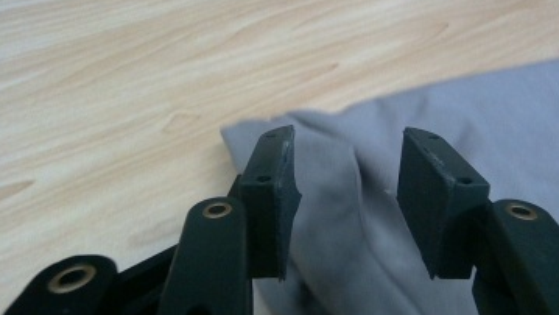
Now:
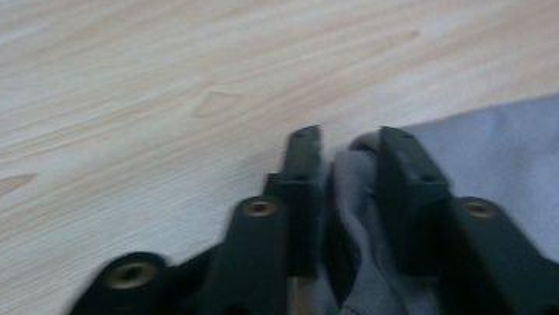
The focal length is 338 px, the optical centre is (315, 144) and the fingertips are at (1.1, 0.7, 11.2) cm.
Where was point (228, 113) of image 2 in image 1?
[189, 128]
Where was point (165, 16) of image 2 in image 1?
[140, 61]
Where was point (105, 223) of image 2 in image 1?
[92, 212]
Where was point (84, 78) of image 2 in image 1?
[75, 109]
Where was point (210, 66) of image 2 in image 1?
[176, 96]
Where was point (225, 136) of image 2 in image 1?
[187, 145]
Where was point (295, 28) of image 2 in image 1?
[242, 66]
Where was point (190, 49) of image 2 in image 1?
[160, 84]
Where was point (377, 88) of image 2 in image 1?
[305, 105]
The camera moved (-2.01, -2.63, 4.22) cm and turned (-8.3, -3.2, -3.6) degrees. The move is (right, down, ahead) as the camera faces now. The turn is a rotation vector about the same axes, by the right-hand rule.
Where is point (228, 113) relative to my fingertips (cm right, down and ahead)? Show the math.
Match in image 1: (189, 128)
Lens distortion: small
With the camera's turn undone = (189, 128) rotated by (8.3, 3.2, 3.6) degrees = (211, 72)
Disparity in y = 72 − 113 = -41 px
Pixels from centre = 72 − 144 = -72 px
Depth = (focal length × move down − pixels from centre × move ahead) / disparity = (338 × (-2.63) − (-72) × 4.22) / (-41) = (-888.94 − (-303.84)) / (-41) = -585.1 / (-41) = 14.3 cm
Right of the camera = (x − centre x) × depth / focal length = (228 − 315) × 14.3 / 338 = -3.7 cm
Down from the camera = (y − centre y) × depth / focal length = (113 − 144) × 14.3 / 338 = -1.3 cm
Offset = (right, down, depth) − fingertips = (-3.7, -1.3, 14.3) − (1.1, 0.7, 11.2) = (-4.8, -2.0, 3.1) cm
If I closed now, would that point be between the fingertips? no
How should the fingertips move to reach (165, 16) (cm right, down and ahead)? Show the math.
Match in image 1: (140, 61)
Lens distortion: small
With the camera's turn undone = (140, 61) rotated by (8.3, 3.2, 3.6) degrees = (163, -1)
Disparity in y = -1 − 16 = -17 px
Pixels from centre = -1 − 144 = -145 px
Depth = (focal length × move down − pixels from centre × move ahead) / disparity = (338 × (-2.63) − (-145) × 4.22) / (-17) = (-888.94 − (-611.9)) / (-17) = -277.04 / (-17) = 16.3 cm
Right of the camera = (x − centre x) × depth / focal length = (165 − 315) × 16.3 / 338 = -7.2 cm
Down from the camera = (y − centre y) × depth / focal length = (16 − 144) × 16.3 / 338 = -6.2 cm
Offset = (right, down, depth) − fingertips = (-7.2, -6.2, 16.3) − (1.1, 0.7, 11.2) = (-8.3, -6.9, 5.1) cm
If I closed now, would that point be between the fingertips? no
